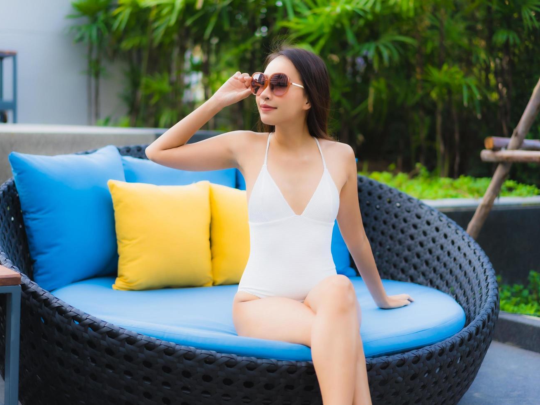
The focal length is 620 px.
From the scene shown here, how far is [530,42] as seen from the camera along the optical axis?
451 centimetres

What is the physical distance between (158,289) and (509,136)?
11.2 ft

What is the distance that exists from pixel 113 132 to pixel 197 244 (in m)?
1.57

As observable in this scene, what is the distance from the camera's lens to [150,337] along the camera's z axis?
5.69ft

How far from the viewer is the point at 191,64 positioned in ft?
20.9

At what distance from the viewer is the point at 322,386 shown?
1.67 metres

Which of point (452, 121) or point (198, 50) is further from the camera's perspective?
point (198, 50)

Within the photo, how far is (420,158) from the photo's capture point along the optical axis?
18.5 ft

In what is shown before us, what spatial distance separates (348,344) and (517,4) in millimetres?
3717

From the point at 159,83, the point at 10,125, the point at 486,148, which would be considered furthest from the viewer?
the point at 159,83

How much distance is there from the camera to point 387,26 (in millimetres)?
5152

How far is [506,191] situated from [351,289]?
320 centimetres

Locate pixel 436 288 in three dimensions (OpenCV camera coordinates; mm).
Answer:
(738, 381, 2748)

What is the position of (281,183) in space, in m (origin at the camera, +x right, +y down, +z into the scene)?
(0.04, -0.06, 2.08)

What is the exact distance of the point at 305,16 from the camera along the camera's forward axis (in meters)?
5.17

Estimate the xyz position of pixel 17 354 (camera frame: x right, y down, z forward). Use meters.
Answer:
(-0.68, 0.41, 1.70)

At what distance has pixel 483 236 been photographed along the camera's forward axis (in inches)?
155

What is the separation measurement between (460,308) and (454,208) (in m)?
1.53

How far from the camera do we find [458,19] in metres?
5.07

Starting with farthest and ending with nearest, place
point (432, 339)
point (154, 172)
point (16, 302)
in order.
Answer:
point (154, 172), point (432, 339), point (16, 302)

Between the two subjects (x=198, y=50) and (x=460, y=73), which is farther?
(x=198, y=50)

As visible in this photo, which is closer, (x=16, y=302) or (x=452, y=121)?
(x=16, y=302)

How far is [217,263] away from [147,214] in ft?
1.23
